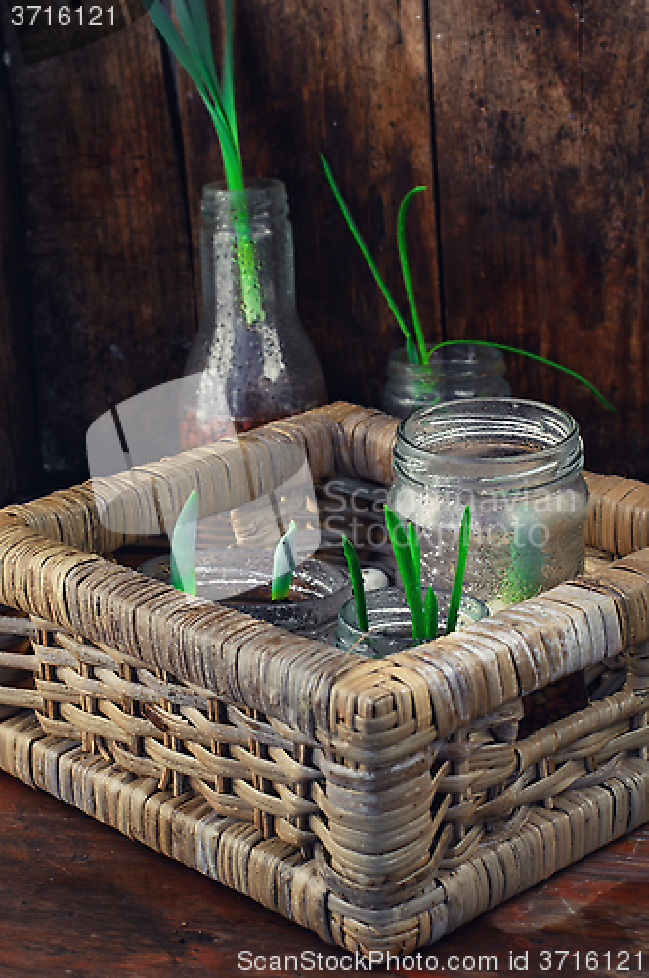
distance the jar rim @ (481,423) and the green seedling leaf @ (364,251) I get 14.8 cm.
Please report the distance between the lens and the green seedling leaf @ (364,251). Estimated at 90.8 cm.
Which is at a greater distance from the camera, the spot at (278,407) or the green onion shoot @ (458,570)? The spot at (278,407).
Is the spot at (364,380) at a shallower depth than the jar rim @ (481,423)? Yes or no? no
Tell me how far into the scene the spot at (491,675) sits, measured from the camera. Around 65.5 cm.
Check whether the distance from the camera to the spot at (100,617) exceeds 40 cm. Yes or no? yes
